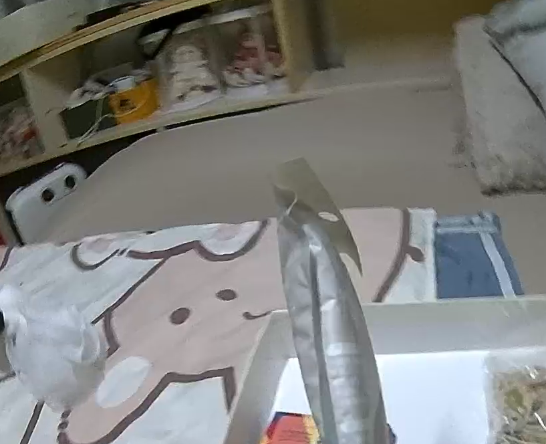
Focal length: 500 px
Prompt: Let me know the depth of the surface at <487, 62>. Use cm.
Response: Around 72.3 cm.

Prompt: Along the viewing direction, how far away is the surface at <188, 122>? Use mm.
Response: Around 1200 mm.

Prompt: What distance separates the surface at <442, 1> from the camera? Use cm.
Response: Around 113.3 cm.

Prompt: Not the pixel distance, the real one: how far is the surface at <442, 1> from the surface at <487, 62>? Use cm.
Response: Around 51.8 cm.

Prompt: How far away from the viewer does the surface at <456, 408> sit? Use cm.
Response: Around 32.7 cm.

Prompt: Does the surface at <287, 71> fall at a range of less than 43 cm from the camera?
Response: Nope.

